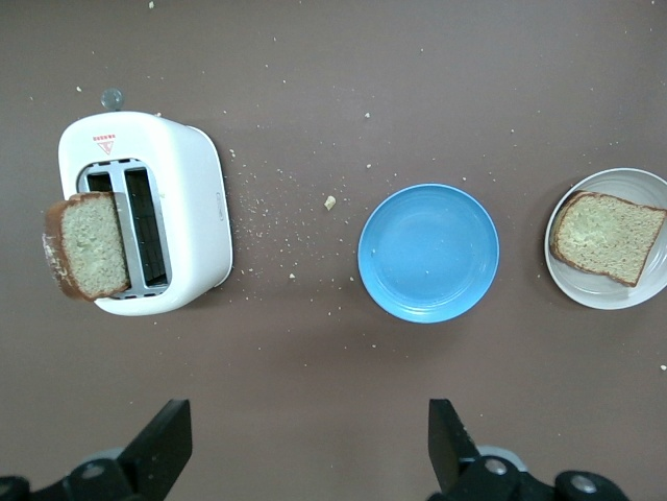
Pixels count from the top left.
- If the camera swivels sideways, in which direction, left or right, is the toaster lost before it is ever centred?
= right
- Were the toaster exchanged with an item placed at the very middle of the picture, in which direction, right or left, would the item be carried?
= left
